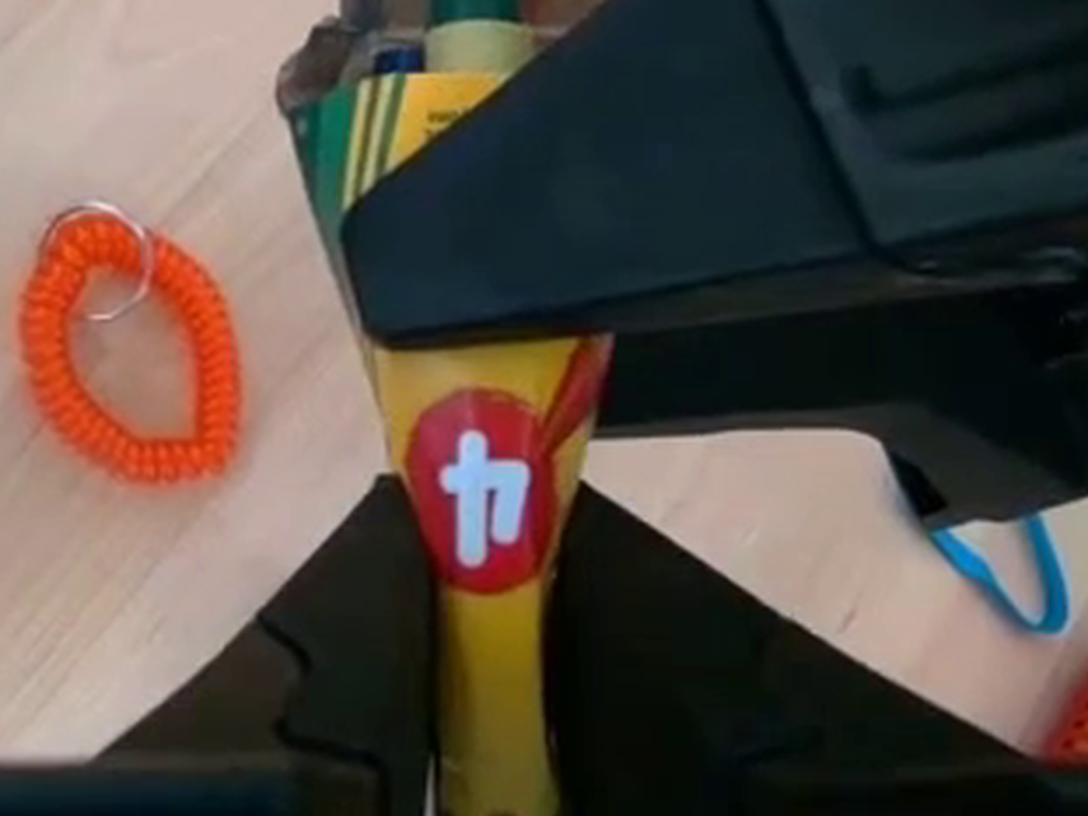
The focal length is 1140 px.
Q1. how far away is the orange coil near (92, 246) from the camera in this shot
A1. 22.8 cm

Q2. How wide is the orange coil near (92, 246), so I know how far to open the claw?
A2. 4.3 cm

